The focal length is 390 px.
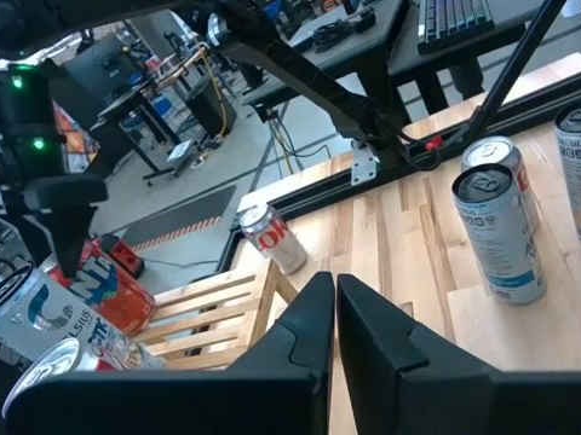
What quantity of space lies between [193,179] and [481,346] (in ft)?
12.97

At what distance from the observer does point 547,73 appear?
0.69m

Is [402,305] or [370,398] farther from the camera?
[402,305]

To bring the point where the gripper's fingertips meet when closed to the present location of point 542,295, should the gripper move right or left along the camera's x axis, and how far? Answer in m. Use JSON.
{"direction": "right", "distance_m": 0.259}

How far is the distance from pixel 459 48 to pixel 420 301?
63.0cm

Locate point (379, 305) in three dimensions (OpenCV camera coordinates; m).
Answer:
(0.019, 0.019, 0.083)

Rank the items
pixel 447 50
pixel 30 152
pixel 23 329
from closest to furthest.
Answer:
1. pixel 23 329
2. pixel 30 152
3. pixel 447 50

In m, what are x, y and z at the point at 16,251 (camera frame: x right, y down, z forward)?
(-2.842, 0.358, 4.087)

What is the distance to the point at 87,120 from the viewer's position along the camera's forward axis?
509.5 cm

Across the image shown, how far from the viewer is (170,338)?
431 mm

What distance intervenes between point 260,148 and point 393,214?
3.24m

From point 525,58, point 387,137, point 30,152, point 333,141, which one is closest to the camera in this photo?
point 30,152

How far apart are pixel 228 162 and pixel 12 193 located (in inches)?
142.73

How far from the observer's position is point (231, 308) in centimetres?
40.2

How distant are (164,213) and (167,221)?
0.23 meters

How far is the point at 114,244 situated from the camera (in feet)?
9.93

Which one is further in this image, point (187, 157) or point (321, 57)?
point (187, 157)

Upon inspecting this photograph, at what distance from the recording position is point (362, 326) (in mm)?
75

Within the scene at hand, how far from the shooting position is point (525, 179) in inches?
17.21

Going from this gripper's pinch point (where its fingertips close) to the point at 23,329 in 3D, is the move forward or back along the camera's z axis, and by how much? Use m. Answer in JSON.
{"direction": "forward", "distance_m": 0.186}

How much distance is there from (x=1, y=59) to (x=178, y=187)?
12.734 ft

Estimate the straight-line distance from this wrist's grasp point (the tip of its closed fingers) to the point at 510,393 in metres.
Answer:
0.08

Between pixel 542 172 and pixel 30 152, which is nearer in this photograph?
pixel 30 152

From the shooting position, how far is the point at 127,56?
13.257 feet

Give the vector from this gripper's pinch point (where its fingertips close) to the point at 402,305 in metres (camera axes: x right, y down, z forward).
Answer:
(0.133, 0.094, 0.395)

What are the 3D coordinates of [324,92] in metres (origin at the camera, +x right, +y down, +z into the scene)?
(0.052, -0.188, 0.590)

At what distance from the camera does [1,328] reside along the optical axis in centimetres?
28.7
